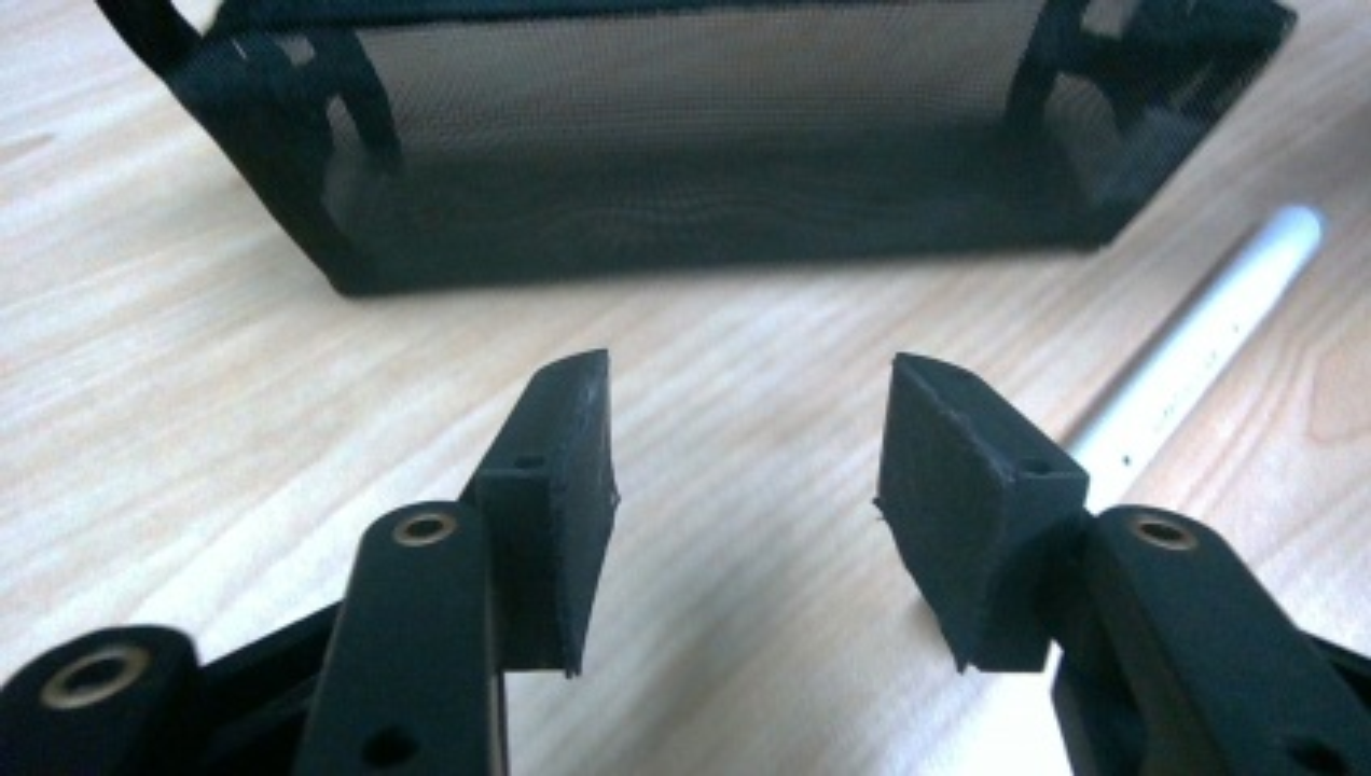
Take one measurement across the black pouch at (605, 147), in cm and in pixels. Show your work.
Physical span: about 19.7 cm
Opposite edges: (221, 147), (1194, 147)
Apparent span = 1194 - 221 = 973 px
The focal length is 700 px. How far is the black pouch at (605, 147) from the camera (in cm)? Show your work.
Depth = focal length * physical span / apparent span = 700 * 19.7 / 973 = 14.2 cm
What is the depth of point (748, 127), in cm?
13.9
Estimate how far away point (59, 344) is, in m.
0.167
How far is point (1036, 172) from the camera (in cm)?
15.4
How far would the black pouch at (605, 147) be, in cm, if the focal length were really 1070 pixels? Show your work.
Depth = focal length * physical span / apparent span = 1070 * 19.7 / 973 = 21.7 cm
